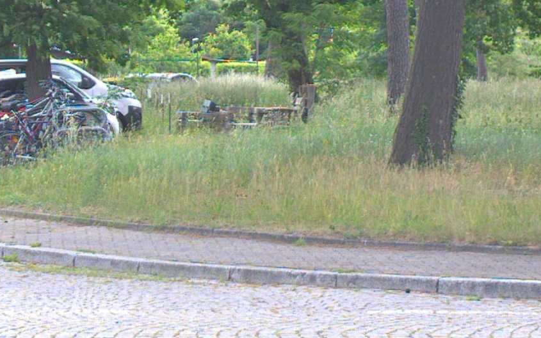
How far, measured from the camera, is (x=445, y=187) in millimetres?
23002

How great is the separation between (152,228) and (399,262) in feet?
11.4

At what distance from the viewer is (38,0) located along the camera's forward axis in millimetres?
36500

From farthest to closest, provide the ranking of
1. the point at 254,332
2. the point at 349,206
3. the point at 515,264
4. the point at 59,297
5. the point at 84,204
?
1. the point at 84,204
2. the point at 349,206
3. the point at 515,264
4. the point at 59,297
5. the point at 254,332

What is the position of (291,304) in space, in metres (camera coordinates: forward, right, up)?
(14.57, 0.14, -0.89)

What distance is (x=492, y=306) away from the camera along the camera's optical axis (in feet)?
49.5

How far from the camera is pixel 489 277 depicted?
16354mm

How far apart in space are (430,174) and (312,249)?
5.54 metres

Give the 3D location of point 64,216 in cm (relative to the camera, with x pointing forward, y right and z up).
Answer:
(2145, -201, -46)

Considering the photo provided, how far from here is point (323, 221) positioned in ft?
63.7

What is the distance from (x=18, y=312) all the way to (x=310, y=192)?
885cm

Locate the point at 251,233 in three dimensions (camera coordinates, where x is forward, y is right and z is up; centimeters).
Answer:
(1921, -16, -56)

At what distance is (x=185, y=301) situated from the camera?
48.9 feet

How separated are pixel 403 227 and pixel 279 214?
175cm

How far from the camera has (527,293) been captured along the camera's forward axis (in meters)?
15.7

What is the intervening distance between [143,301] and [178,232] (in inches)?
191

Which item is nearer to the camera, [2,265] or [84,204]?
[2,265]

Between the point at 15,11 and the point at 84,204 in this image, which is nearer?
the point at 84,204

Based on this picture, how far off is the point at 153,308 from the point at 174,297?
3.10ft

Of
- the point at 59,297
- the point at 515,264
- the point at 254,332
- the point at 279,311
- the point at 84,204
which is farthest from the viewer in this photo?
the point at 84,204

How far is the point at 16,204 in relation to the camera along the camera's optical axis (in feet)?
74.3

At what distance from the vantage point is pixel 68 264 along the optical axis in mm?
18376

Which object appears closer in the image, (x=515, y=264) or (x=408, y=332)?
(x=408, y=332)
